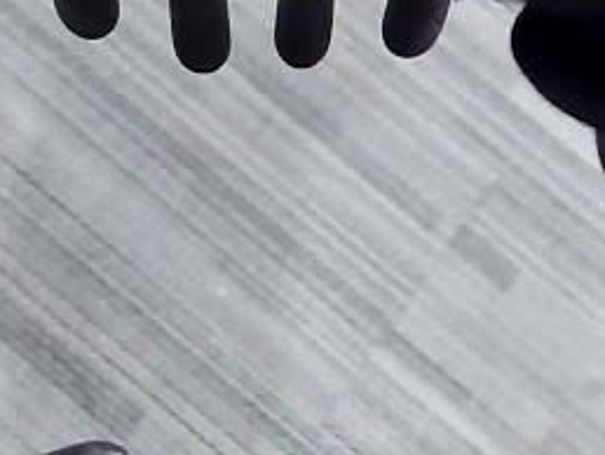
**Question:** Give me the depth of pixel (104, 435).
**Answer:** ~0.559 m

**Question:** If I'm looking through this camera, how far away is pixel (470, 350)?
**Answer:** ~0.622 m

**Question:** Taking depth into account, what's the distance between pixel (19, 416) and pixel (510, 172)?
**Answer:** ~0.459 m

